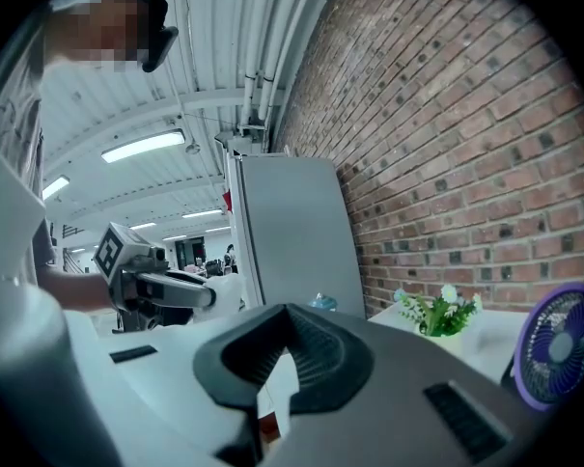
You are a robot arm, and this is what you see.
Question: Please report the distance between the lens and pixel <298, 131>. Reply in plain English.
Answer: 114.5 centimetres from the camera.

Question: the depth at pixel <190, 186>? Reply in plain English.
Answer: About 263.8 centimetres.

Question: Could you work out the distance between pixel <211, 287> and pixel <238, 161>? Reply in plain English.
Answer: Close to 58.8 centimetres.

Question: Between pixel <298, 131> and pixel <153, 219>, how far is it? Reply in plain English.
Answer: About 429.6 centimetres, straight-line.

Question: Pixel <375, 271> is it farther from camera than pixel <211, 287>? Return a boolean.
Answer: true

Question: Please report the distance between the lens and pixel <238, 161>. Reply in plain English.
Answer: It's roughly 58.5 centimetres from the lens.

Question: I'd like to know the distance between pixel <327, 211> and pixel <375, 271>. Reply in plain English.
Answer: Straight line: 38.6 centimetres.

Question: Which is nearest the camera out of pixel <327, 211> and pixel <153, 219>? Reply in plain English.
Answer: That's pixel <327, 211>.

